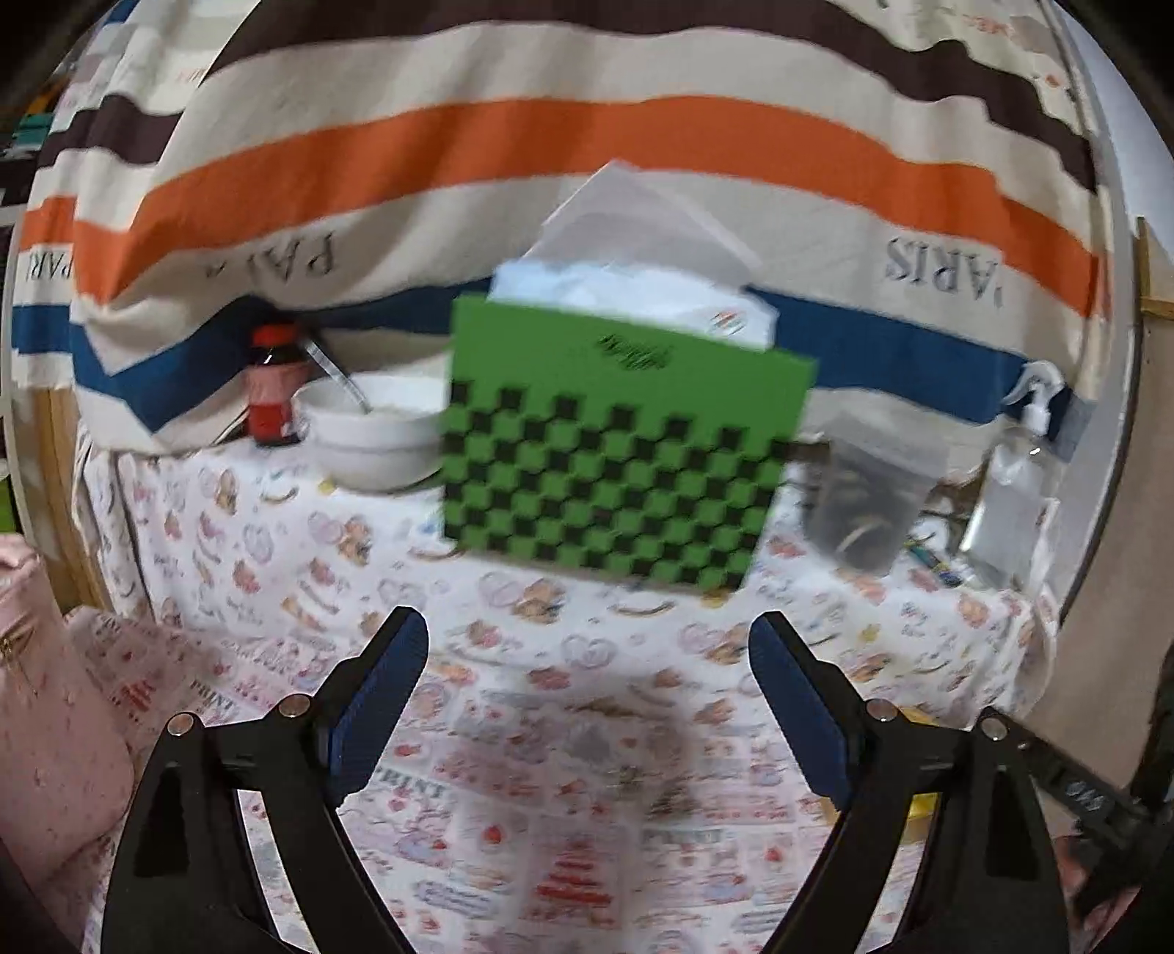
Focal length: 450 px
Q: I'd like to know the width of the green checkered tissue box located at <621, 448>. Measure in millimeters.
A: 170 mm
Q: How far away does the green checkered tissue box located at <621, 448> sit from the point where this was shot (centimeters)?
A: 21.2 cm
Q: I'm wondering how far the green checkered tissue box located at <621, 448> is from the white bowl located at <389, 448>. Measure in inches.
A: 5.3 in
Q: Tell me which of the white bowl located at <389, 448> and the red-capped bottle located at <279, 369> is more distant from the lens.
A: the red-capped bottle
